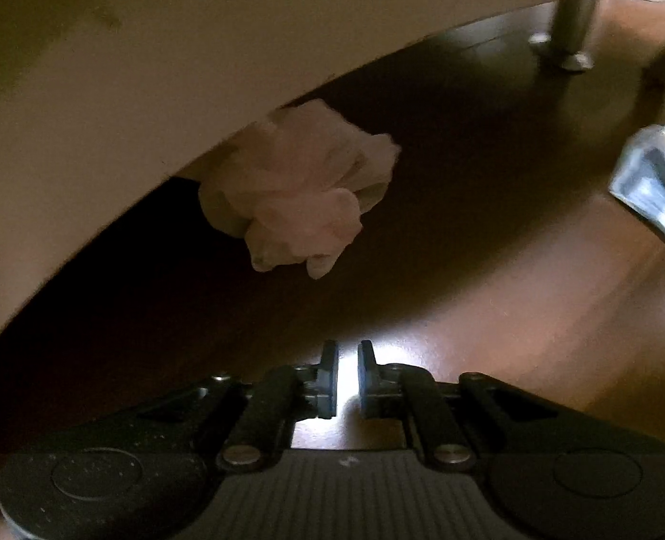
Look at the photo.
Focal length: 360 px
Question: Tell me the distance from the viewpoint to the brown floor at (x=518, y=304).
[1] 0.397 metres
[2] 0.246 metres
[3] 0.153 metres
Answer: [2]

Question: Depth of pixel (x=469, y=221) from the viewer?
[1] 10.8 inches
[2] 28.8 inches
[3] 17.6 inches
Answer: [1]

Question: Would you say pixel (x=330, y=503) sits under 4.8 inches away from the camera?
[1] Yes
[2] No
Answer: [1]

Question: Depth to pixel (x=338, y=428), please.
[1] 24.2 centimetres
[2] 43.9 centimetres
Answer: [1]

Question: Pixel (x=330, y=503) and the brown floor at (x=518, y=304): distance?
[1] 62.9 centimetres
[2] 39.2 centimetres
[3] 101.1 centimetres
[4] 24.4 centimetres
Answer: [4]

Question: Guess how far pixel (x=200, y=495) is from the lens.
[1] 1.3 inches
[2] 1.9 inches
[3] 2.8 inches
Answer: [2]

